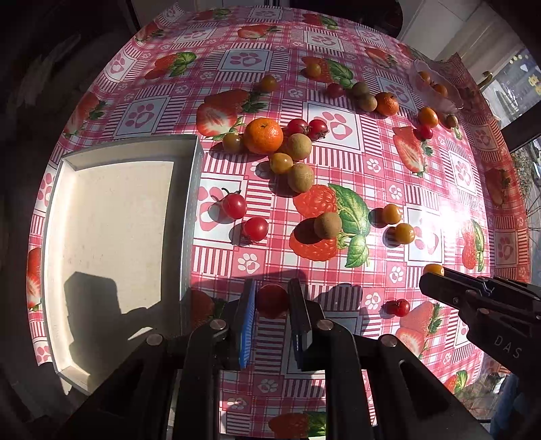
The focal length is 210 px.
> With the shallow white rectangular tray located at (121, 217) as the reference, is the red cherry tomato located at (256, 228) to its left or right in the image?
right
> How should the brown round fruit located at (301, 173) be displaced, using the camera's left/right, up/down and forward/back directions, so that it sits where the red cherry tomato located at (256, 228) is? (Unit: centimetres) Count left and up and forward as positive.
+4.0, -5.0, -0.5
> Is a finger opening of 5 cm too small for the brown round fruit located at (301, 173)?
no
